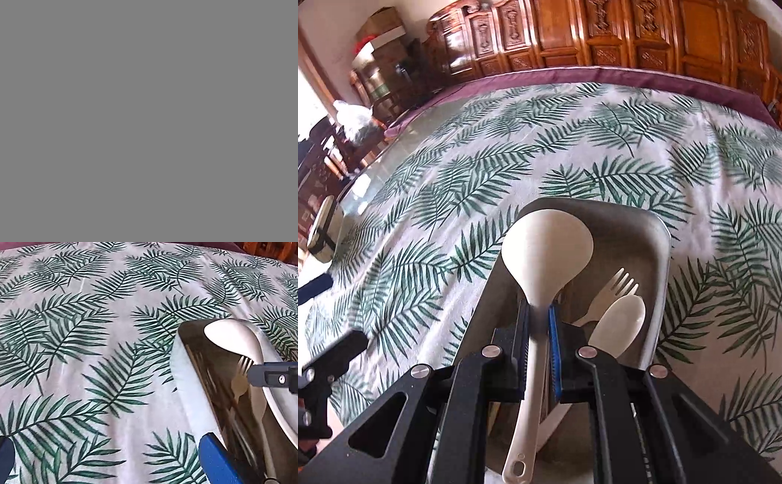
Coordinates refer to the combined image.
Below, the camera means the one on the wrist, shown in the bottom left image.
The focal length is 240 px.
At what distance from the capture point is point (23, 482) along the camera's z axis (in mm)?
171

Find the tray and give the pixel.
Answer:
[196, 394]

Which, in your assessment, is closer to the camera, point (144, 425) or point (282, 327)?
point (144, 425)

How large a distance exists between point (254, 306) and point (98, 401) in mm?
354

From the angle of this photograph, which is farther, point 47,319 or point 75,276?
point 75,276

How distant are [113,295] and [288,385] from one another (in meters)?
0.31

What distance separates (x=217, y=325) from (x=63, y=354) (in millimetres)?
185

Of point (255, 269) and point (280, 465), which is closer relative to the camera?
point (280, 465)

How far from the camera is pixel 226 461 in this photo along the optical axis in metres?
0.09

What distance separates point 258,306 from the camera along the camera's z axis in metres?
0.43

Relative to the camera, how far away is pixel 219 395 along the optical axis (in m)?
0.26

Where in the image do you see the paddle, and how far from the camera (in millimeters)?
[235, 340], 210 millimeters

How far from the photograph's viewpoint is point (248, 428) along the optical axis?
237 millimetres

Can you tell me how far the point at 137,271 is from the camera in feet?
1.48

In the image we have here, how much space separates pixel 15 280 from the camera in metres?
0.40

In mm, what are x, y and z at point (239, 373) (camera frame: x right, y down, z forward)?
(113, 12, 281)

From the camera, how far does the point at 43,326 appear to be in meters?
0.31

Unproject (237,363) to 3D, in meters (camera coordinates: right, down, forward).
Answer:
(0.112, 0.000, 0.284)

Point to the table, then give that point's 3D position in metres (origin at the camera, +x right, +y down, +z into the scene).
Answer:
(69, 366), at (-0.094, 0.004, 0.270)

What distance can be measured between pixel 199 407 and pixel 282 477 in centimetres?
13.1
